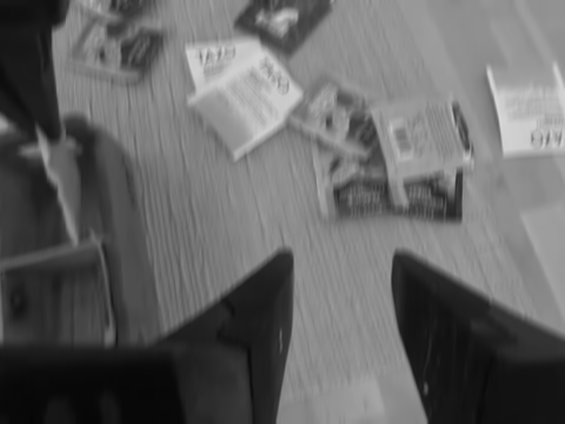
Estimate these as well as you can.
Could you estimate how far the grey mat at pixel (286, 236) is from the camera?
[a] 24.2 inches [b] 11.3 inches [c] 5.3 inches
b
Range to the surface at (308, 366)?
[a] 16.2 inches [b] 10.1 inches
b
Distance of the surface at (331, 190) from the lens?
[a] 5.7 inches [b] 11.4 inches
b
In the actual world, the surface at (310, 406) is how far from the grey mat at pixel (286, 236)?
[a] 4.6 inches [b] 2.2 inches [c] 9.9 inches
a
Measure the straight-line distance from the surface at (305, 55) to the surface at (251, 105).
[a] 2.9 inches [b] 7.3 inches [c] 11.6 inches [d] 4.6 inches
a
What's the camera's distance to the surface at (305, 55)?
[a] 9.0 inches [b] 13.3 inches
b
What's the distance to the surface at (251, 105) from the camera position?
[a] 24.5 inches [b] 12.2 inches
b
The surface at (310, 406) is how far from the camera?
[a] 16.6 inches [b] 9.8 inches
b
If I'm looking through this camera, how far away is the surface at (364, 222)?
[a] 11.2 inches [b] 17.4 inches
a
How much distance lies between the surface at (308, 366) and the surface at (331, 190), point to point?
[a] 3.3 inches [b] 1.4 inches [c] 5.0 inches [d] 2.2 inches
c
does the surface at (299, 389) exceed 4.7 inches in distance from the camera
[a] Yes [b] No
a
